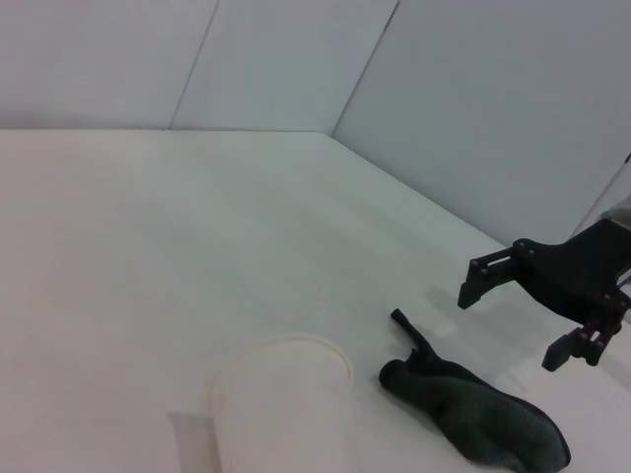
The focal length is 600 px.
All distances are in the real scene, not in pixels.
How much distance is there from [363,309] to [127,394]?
0.782 ft

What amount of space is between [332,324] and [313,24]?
0.451 meters

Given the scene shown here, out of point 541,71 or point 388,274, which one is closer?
point 388,274

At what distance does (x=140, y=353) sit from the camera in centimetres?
33.0

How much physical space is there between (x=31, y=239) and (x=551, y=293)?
13.83 inches

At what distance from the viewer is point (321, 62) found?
32.67 inches

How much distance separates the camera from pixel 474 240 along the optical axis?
0.828 meters

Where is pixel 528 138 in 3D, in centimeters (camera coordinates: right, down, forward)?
(30.9, -14.3, 85.1)

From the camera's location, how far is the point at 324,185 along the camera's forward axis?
0.735 m

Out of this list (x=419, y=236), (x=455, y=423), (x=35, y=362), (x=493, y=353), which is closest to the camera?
(x=35, y=362)

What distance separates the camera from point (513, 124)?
33.72 inches

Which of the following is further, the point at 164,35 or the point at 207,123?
the point at 207,123

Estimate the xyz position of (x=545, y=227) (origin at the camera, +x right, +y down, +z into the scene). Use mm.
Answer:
(338, -18, 865)

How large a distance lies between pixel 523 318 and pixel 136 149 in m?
0.436

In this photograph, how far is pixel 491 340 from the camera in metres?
0.565

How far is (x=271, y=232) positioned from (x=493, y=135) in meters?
0.466

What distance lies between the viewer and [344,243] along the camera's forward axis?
23.78 inches

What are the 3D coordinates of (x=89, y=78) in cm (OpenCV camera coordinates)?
(-19.2, -14.1, 52.9)

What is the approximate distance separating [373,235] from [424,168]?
0.304 metres

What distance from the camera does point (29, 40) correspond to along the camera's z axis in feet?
1.512

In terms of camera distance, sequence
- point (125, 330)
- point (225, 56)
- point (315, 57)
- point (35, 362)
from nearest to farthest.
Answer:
1. point (35, 362)
2. point (125, 330)
3. point (225, 56)
4. point (315, 57)

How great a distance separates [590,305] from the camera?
41.5cm

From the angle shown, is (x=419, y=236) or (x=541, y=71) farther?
(x=541, y=71)
